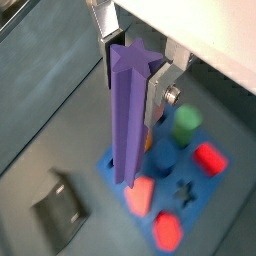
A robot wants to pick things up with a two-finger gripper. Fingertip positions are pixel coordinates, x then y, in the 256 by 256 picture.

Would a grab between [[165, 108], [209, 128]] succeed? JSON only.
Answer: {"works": true}

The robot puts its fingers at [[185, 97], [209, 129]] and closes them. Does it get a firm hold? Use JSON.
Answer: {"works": false, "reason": "slips"}

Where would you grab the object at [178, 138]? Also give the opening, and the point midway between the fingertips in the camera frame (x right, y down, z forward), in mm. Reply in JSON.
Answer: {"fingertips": [[185, 103], [186, 148]], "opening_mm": 72, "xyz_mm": [122, -5, 313]}

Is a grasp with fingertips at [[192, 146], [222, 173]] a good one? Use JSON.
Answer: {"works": false, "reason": "blocked"}

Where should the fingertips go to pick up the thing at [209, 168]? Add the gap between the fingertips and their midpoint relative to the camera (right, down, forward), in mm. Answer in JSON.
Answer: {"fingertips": [[195, 173], [218, 146]], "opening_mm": 69, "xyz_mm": [176, 52, 335]}

